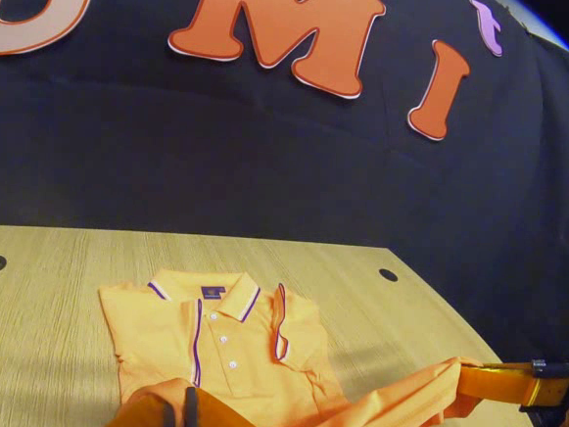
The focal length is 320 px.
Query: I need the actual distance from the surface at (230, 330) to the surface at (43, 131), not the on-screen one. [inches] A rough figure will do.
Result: approx 18 in
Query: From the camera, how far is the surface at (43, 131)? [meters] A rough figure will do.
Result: Estimated at 0.37 m.
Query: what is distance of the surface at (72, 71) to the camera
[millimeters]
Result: It's about 344 mm away.
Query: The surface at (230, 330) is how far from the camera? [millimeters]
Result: Close to 382 mm.
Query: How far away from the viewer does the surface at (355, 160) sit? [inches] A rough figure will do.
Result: Approximately 25 in.
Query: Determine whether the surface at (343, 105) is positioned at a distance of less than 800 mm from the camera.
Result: yes
